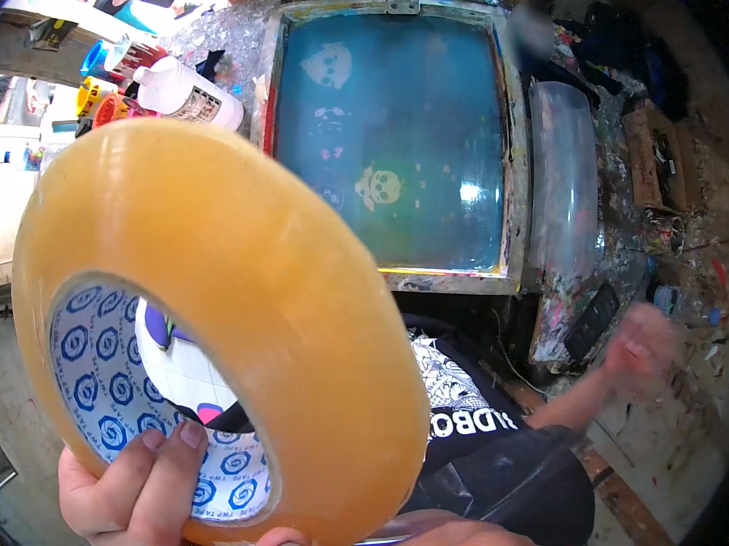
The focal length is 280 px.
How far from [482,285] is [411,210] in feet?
0.54

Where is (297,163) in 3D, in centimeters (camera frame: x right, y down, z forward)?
(-11.2, -18.7, 44.2)

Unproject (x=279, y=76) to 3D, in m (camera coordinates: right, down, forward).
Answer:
(-0.146, -0.356, 0.395)

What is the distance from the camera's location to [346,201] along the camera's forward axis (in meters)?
0.45

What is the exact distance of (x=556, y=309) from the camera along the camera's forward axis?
432mm

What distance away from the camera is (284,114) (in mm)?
424

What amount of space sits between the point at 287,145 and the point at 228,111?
0.13 meters

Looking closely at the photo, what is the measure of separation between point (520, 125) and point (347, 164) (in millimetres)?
304

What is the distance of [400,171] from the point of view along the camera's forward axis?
0.43m

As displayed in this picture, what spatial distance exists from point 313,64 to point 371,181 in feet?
0.83

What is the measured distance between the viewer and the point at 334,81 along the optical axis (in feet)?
1.32

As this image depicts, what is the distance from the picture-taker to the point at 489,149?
1.329 ft

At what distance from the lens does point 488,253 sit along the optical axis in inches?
17.39

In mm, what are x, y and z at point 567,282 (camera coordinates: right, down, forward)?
(382, 19, 425)

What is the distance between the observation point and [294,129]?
1.405ft

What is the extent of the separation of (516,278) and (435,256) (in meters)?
0.14

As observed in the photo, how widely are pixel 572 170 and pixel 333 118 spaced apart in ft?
1.43

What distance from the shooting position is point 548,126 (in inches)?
14.18
